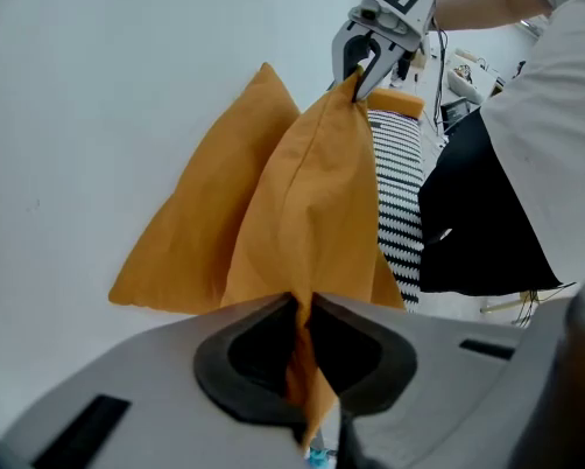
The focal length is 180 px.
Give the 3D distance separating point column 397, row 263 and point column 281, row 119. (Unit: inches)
25 inches
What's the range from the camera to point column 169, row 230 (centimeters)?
26 centimeters
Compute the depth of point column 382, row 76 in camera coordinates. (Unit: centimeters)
16 centimeters
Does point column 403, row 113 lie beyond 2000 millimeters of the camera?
Nope
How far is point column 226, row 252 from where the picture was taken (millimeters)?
296 millimeters
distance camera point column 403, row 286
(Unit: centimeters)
59 centimeters
